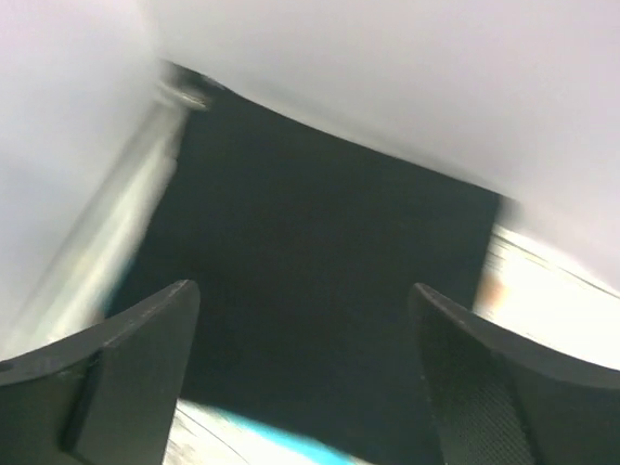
ok so point (x=531, y=318) and point (x=599, y=68), which one is further away from the camera in this shot
Answer:
point (x=531, y=318)
what depth is point (x=402, y=244) at
Give it in meters. Round it. Just the number.
Answer:
0.34
Taking 0.44 meters as the threshold, is point (x=242, y=380) beyond it from the camera? (yes/no)
Answer:
No
Point (x=162, y=1) and point (x=599, y=68): distance? Give it in meters. Round it. Just the number.
Answer:
0.28
Is distance camera to point (x=162, y=1) smaller than 0.5 meters? (yes/no)
Answer:
Yes
I want to know how far point (x=242, y=380) is from point (x=301, y=179). Give it in meters. Round it. Just the number.
Answer:
0.16
the depth at point (x=225, y=284)? Give it in meters. Round it. Just the number.
Answer:
0.31
